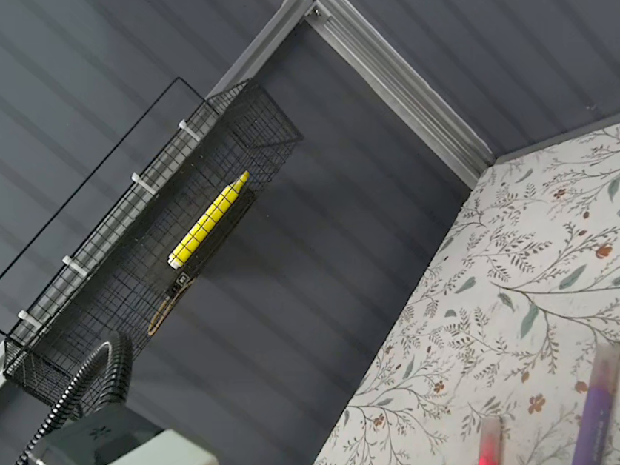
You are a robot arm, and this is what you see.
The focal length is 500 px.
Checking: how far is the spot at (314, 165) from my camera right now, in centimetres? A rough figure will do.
74 cm.
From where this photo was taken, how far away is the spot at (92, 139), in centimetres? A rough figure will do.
63 cm.
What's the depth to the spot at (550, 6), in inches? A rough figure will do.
22 in.
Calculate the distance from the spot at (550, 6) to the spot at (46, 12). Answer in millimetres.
603 mm.
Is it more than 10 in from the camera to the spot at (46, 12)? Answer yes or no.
Yes.
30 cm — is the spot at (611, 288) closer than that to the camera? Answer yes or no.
No.
